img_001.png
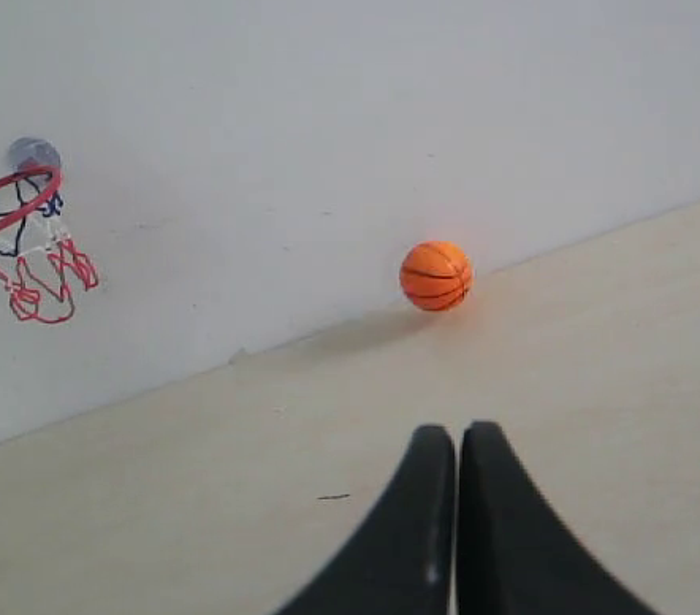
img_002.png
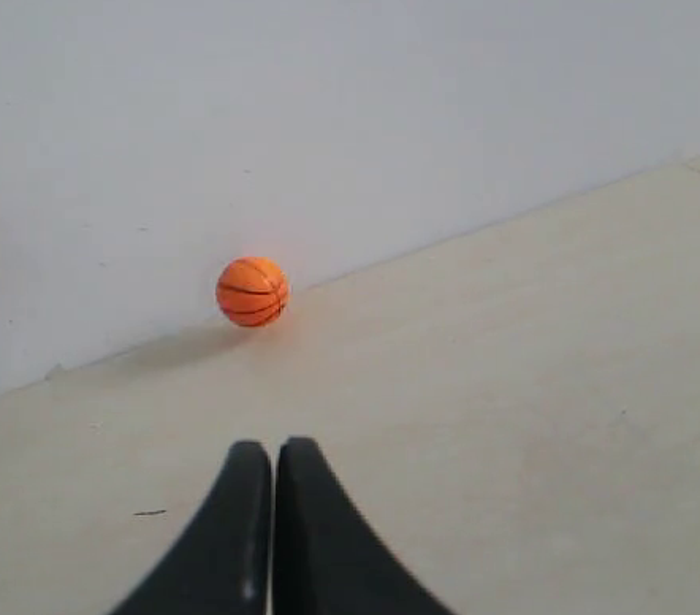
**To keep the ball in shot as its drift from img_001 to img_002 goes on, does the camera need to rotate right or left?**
left

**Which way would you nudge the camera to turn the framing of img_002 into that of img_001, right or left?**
left

